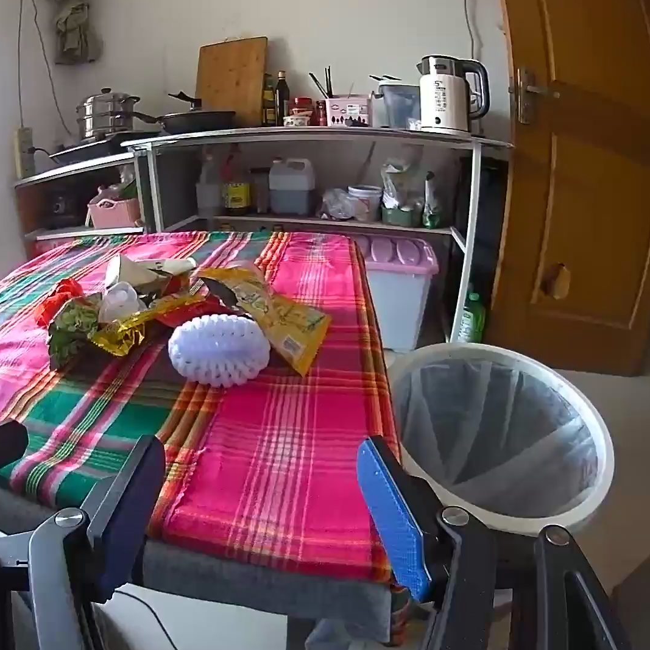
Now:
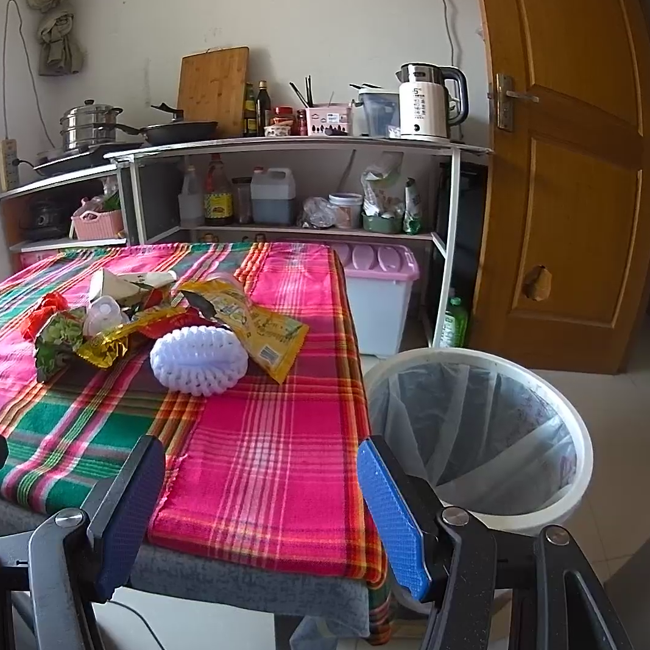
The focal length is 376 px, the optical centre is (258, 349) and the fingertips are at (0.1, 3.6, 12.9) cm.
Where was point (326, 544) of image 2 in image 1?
[351, 545]
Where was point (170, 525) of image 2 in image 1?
[186, 523]
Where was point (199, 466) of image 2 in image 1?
[218, 461]
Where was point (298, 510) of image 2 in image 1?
[321, 509]
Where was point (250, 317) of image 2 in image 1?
[271, 306]
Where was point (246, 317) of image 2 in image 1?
[268, 306]
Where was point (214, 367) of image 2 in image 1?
[234, 357]
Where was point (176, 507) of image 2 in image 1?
[193, 503]
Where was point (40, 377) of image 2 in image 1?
[53, 365]
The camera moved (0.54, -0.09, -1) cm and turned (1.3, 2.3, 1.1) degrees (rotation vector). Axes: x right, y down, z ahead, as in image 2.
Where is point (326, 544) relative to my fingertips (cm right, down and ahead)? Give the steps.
Same point in image 1: (351, 545)
Lens distortion: too large to triangulate
Depth ≈ 16.2 cm
Right of the camera ≈ 3.3 cm
Down from the camera ≈ 9.4 cm
Offset = (right, down, depth) - fingertips = (3.3, 9.4, 16.2) - (0.1, 3.6, 12.9) = (3.2, 5.8, 3.3) cm
Would closing now pinch that exact spot? no
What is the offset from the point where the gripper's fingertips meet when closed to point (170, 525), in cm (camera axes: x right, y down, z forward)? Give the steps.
Same point in image 1: (186, 523)
Lens distortion: too large to triangulate
Depth ≈ 16.8 cm
Right of the camera ≈ -4.4 cm
Down from the camera ≈ 8.7 cm
Offset = (right, down, depth) - fingertips = (-4.4, 8.7, 16.8) - (0.1, 3.6, 12.9) = (-4.5, 5.1, 3.9) cm
Would closing now pinch that exact spot? no
